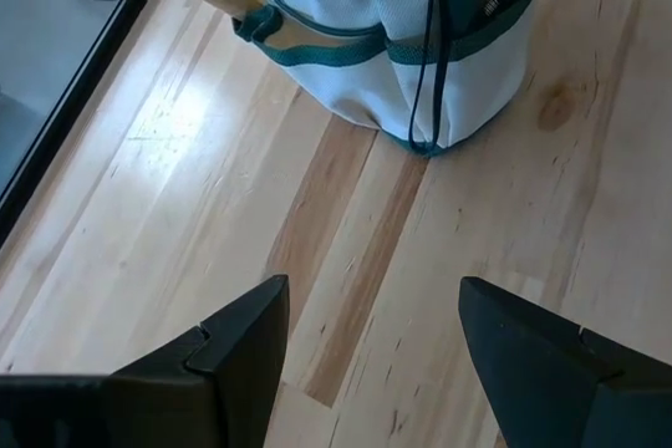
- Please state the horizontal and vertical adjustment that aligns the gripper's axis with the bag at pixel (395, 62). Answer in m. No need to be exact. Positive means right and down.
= [0.02, -0.06]
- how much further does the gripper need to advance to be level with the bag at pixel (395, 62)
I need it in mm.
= 111
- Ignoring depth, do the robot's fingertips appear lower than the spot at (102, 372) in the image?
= no
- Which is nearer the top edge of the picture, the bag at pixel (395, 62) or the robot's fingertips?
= the bag at pixel (395, 62)
